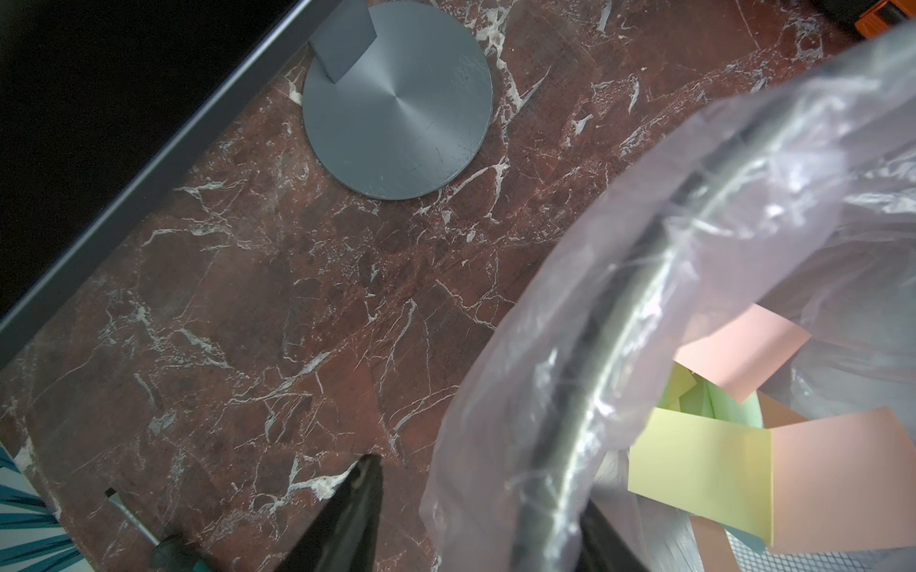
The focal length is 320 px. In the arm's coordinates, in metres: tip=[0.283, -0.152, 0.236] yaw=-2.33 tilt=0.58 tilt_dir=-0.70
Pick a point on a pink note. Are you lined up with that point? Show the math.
Pink note: at (749, 348)
Where the gripper would land: (467, 365)
Error right in the picture: about 0.164 m
Error up in the picture: about 0.025 m
Picture right, in the arm's axes = (cos(yaw), sin(yaw)) = (cos(-2.33), sin(-2.33)) = (-0.688, -0.725)
Picture up, in the arm's axes = (-sin(yaw), cos(yaw)) = (0.725, -0.688)
Move = error right * picture right + error up * picture up = 0.164 * (-0.688, -0.725) + 0.025 * (0.725, -0.688) = (-0.095, -0.136) m
Goal = tip + move = (0.283, -0.152) + (-0.095, -0.136) = (0.188, -0.288) m
Length of the move = sqrt((-0.095)^2 + (-0.136)^2) = 0.166 m
Lined up (within 0.02 m)? 0.166 >= 0.02, so no
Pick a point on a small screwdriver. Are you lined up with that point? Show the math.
Small screwdriver: at (167, 549)
Where the gripper would land: (467, 365)
Error right in the picture: about -0.286 m
Error up in the picture: about -0.157 m
Picture right, in the arm's axes = (cos(yaw), sin(yaw)) = (cos(-2.33), sin(-2.33)) = (-0.688, -0.725)
Picture up, in the arm's axes = (-sin(yaw), cos(yaw)) = (0.725, -0.688)
Move = error right * picture right + error up * picture up = -0.286 * (-0.688, -0.725) + (-0.157) * (0.725, -0.688) = (0.083, 0.315) m
Goal = tip + move = (0.283, -0.152) + (0.083, 0.315) = (0.366, 0.163) m
Length of the move = sqrt(0.083^2 + 0.315^2) = 0.326 m
Lined up (within 0.02 m)? 0.326 >= 0.02, so no
